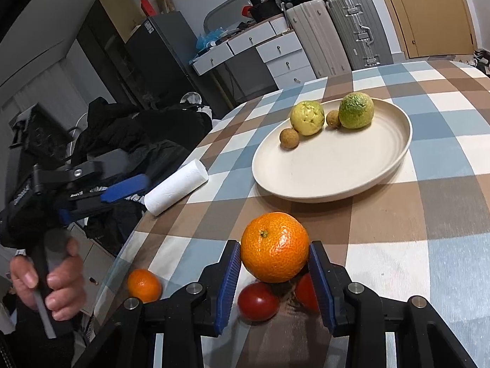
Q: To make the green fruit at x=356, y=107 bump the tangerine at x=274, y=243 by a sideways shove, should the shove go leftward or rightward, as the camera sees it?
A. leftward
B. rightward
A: A.
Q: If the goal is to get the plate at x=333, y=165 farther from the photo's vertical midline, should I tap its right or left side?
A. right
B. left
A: B.
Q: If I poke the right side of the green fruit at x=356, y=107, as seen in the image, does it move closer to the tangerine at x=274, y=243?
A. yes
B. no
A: A.
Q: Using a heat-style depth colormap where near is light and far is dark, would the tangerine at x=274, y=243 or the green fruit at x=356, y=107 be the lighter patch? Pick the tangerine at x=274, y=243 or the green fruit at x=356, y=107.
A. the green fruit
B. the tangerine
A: B.
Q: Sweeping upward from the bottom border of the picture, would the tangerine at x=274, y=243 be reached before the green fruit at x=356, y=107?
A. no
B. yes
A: B.
